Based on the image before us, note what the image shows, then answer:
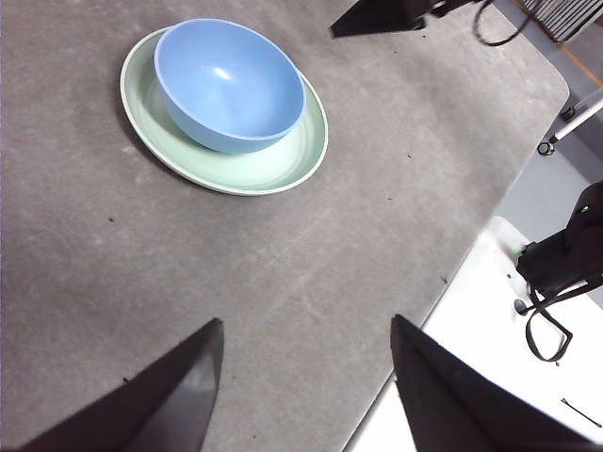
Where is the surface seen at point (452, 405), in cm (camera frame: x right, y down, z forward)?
(2.7, 3.3, 8.0)

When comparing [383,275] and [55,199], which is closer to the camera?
[55,199]

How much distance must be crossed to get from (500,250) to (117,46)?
475mm

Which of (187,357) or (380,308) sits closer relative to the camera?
(187,357)

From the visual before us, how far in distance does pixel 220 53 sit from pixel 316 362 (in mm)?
309

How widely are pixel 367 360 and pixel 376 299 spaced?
0.194ft

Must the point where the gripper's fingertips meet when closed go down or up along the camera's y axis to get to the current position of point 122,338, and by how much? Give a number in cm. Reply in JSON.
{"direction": "down", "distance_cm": 4.9}

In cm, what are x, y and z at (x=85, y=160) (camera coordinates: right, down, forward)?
(-18.0, -5.3, 34.8)

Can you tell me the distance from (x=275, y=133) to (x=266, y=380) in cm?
22.6

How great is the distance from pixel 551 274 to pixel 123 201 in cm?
44.3

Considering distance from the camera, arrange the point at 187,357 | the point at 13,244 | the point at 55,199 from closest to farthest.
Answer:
the point at 187,357, the point at 13,244, the point at 55,199

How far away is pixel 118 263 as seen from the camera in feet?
1.058

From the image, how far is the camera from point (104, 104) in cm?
38.0

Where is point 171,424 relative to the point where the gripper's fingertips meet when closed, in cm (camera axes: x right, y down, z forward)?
(-2.9, 1.0, -3.6)

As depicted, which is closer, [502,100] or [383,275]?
[383,275]

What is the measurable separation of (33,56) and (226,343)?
29.8 cm

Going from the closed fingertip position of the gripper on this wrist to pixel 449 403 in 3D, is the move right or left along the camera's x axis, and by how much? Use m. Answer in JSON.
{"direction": "right", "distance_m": 0.026}

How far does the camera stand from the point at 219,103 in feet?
1.424

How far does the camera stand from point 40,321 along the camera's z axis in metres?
0.285

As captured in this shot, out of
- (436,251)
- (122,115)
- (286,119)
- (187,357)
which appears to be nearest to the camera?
(187,357)

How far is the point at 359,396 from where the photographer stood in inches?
14.17

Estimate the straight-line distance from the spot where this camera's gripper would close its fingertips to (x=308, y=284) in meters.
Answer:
0.265

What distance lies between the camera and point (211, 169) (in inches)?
15.39

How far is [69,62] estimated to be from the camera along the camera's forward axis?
384 mm

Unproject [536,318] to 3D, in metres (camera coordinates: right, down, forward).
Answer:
(0.260, 0.106, 0.492)

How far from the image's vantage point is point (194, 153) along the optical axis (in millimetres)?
392

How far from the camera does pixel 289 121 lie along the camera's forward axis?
0.411 m
